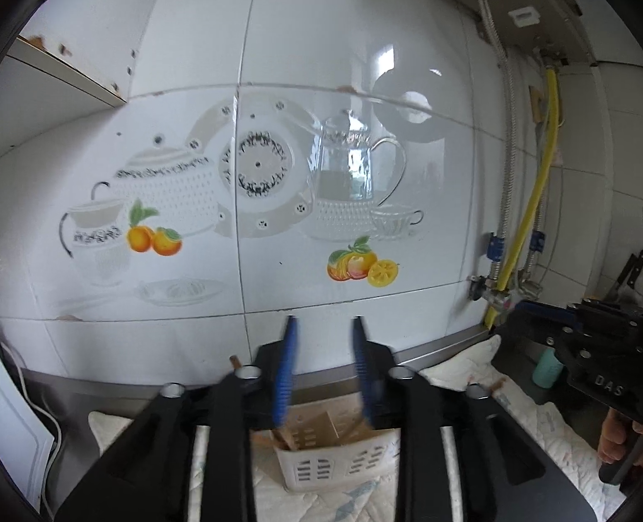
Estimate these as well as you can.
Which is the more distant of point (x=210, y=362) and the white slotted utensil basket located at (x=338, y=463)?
Point (x=210, y=362).
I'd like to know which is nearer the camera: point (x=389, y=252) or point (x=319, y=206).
Point (x=319, y=206).
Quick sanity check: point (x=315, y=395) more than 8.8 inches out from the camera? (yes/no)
Yes.
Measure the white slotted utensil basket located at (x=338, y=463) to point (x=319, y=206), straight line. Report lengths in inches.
11.2 inches.
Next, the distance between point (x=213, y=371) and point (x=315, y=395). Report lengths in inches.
5.6 inches.
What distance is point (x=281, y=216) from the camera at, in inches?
10.3 inches.
